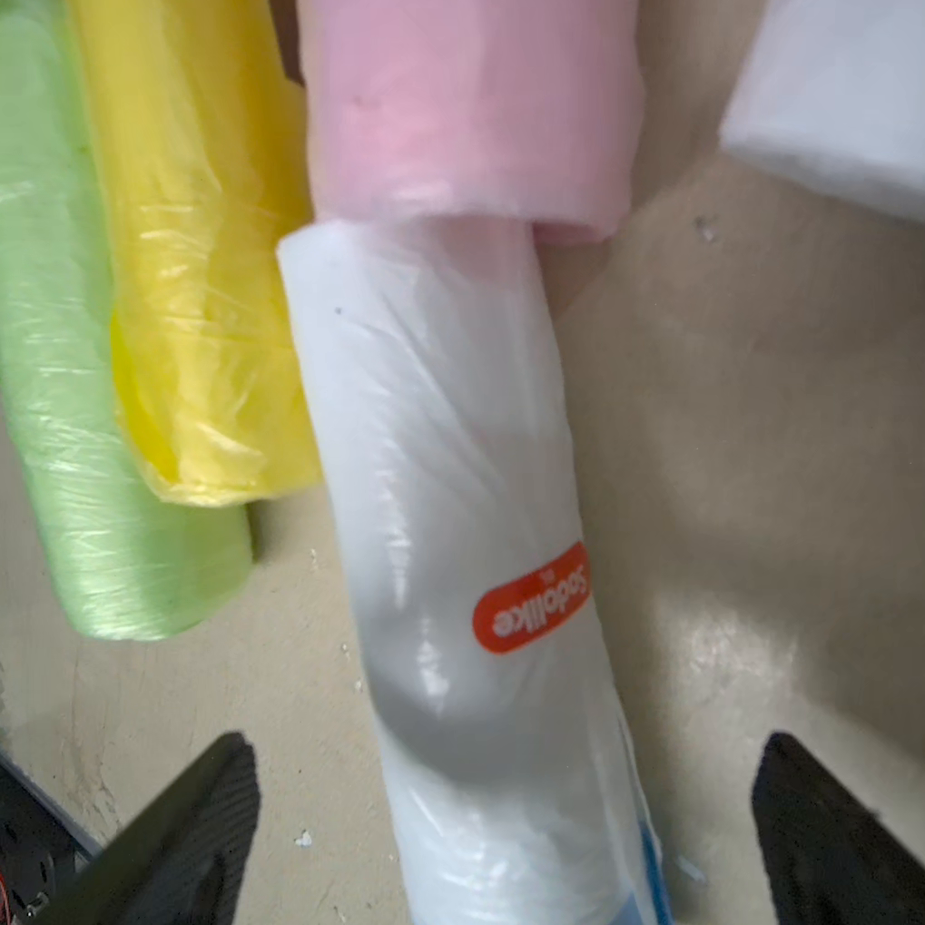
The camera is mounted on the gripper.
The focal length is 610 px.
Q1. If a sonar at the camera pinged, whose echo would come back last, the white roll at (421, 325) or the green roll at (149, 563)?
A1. The green roll

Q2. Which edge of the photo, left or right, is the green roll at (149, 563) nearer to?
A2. Left

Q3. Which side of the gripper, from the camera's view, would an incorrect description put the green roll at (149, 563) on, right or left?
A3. Right

